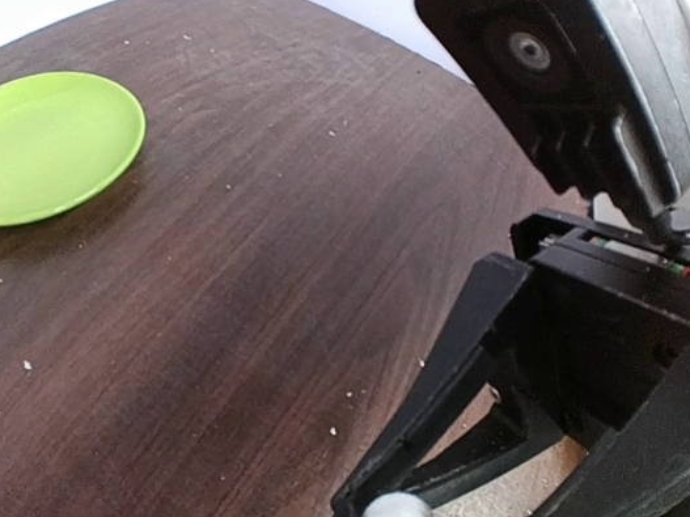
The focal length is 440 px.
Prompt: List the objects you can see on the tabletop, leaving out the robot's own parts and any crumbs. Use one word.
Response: Plate

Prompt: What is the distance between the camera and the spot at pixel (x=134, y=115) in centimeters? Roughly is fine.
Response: The camera is 26 cm from the spot at pixel (x=134, y=115).

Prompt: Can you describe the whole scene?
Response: A dark brown wood-grain table fills most of the view, with small pale crumbs scattered over it. A lime green plate sits at the left, partly cut off by the edge of the picture. Black and grey robot parts, including the gripper, take up the right side, and a small whitish rounded thing shows at the bottom by the gripper's tip.

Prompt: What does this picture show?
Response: A black robot gripper is over a dark wood-grain table with a lime green plate near the left edge.

